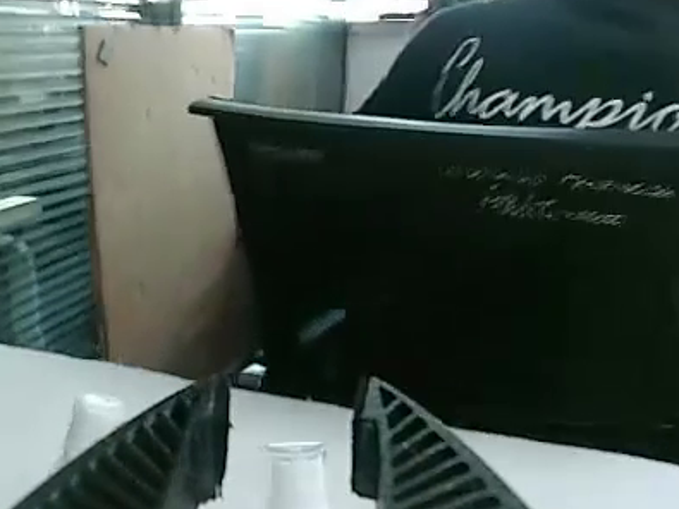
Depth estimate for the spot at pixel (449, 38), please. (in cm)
77.4 cm
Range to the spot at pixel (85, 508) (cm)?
9.4 cm
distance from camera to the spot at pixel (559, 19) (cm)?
73.7 cm
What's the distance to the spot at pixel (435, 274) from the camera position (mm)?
686 mm
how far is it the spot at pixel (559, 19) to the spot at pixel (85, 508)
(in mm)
726 mm
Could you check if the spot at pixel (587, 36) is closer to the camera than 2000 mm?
yes
